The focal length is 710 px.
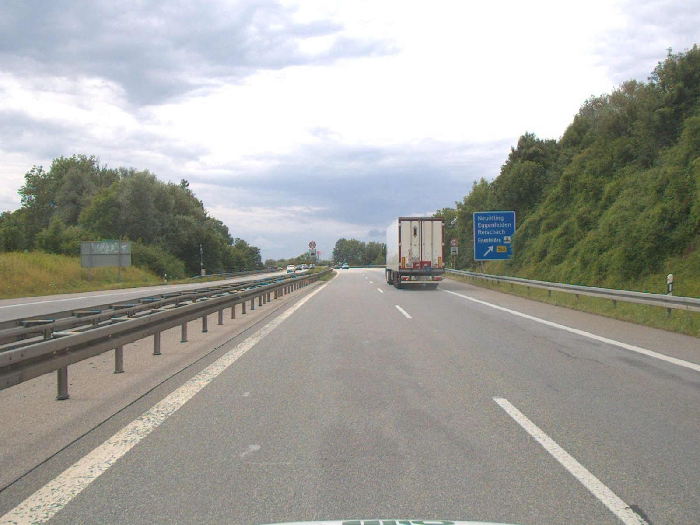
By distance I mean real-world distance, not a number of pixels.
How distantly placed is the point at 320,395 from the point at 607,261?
29.0 metres

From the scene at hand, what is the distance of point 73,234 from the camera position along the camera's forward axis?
7070cm

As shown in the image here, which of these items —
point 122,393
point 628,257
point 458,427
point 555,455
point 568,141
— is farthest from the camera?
point 568,141

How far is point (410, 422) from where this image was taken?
269 inches

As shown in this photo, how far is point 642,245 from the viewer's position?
30273 millimetres

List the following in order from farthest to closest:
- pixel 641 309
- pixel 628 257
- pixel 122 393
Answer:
pixel 628 257 > pixel 641 309 > pixel 122 393

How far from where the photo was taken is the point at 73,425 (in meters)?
6.75

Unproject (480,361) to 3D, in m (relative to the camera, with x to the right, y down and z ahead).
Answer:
(2.08, 1.51, 11.26)

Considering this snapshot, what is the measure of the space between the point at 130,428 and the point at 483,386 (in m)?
4.43

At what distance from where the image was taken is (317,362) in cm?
1108

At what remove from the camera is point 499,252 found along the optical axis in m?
58.2

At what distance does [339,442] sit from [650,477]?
2.46m

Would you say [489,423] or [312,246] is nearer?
[489,423]

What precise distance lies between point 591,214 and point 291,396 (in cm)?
3769

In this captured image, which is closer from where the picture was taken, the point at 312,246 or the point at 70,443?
the point at 70,443

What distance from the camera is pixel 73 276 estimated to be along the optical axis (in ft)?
178

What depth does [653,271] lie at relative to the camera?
3006 cm

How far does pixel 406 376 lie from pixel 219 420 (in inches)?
136

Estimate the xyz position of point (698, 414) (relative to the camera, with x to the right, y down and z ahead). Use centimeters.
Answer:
(366, 152, 737)

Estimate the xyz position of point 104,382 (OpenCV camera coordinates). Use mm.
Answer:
(-3192, 1492, 9265)

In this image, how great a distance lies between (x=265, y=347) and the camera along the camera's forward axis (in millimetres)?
12908

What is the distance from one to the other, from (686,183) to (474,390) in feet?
81.4
